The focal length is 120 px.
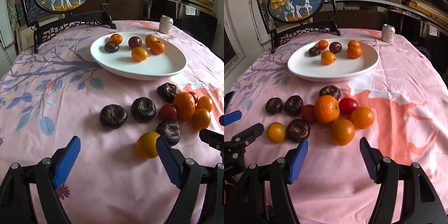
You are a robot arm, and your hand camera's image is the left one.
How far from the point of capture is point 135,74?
20.7 centimetres

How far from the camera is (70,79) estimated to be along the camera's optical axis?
0.257 meters

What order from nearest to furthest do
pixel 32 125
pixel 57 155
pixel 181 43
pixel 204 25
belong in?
pixel 57 155 < pixel 32 125 < pixel 181 43 < pixel 204 25

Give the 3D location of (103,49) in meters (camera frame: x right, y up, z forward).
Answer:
(-0.025, 0.181, 0.313)

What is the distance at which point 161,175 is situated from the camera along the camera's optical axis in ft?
0.452

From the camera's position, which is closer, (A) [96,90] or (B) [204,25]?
(A) [96,90]

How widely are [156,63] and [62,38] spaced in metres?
0.414

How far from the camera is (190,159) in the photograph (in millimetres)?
69

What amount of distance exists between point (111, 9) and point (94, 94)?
1.162 metres

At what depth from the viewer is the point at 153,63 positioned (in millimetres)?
278

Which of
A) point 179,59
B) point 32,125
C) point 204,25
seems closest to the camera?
point 32,125

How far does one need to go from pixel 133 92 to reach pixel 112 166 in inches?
5.55

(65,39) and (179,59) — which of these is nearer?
(179,59)

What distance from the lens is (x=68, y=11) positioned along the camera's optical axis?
14.47 inches

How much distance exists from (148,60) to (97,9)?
3.537ft

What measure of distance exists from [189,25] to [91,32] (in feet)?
6.861

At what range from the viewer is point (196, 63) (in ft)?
0.957

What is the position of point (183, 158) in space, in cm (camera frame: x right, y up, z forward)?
(5.3, -3.6, 7.4)

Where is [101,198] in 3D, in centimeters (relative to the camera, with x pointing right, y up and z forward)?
(-1.5, -10.9, 12.4)

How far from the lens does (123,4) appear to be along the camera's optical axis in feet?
2.695

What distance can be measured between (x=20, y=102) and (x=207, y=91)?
45.0 cm

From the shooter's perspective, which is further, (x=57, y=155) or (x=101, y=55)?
(x=101, y=55)

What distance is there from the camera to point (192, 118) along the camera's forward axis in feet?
0.574
